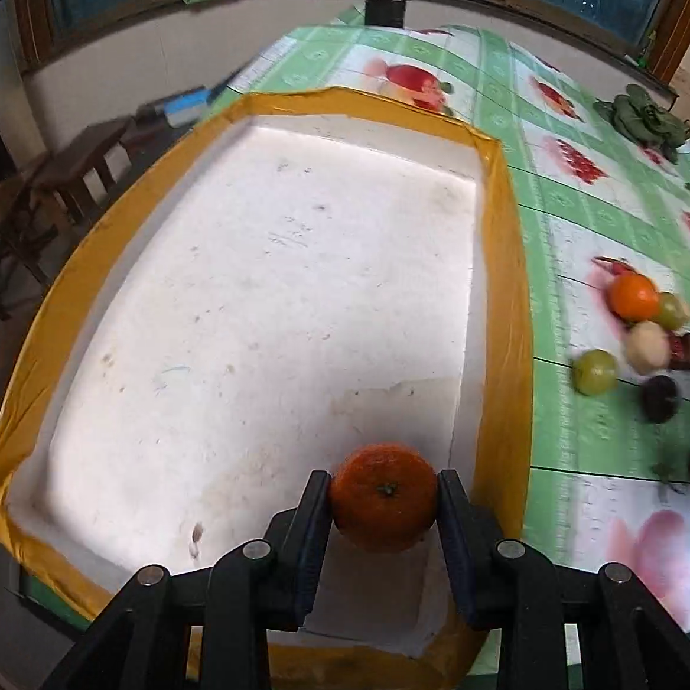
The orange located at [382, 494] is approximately 3 cm in width.
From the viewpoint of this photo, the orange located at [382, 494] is 10 cm away.
